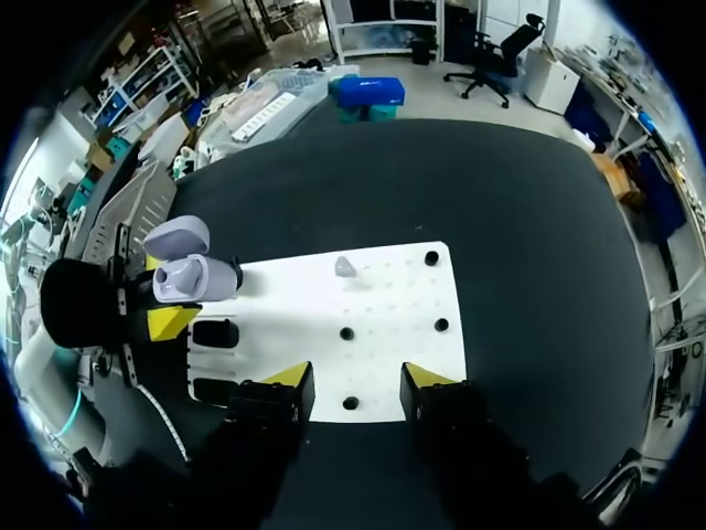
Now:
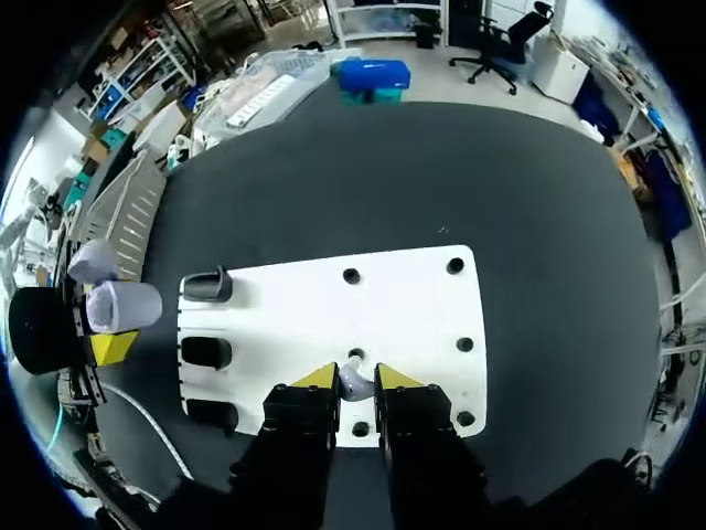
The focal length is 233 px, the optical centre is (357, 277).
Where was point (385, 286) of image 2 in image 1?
[371, 275]
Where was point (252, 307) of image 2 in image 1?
[257, 295]
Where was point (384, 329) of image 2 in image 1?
[370, 311]
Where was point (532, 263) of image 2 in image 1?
[504, 256]
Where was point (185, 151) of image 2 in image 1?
[191, 163]
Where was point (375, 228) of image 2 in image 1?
[364, 229]
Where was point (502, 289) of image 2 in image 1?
[476, 279]
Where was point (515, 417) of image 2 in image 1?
[497, 397]
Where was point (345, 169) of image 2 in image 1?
[340, 180]
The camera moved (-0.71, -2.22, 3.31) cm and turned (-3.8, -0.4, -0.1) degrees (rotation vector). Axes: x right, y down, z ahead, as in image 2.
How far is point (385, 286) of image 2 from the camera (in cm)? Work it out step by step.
In image 1: (371, 275)
Lens distortion: small
Corrected for the turn = (371, 275) rotated by (3.8, 0.4, 0.1) degrees = (373, 260)
Disparity in y = 260 - 286 = -26 px
Pixels from centre = 260 - 277 = -17 px
Depth = (focal length · move down - pixels from centre · move ahead) / disparity = (233 · (-2.22) - (-17) · 3.31) / (-26) = (-517.26 - (-56.27)) / (-26) = -460.99 / (-26) = 17.7 cm
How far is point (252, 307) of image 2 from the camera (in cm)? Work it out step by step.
In image 1: (257, 295)
Lens distortion: too large to triangulate
Estimated depth ≈ 19.0 cm
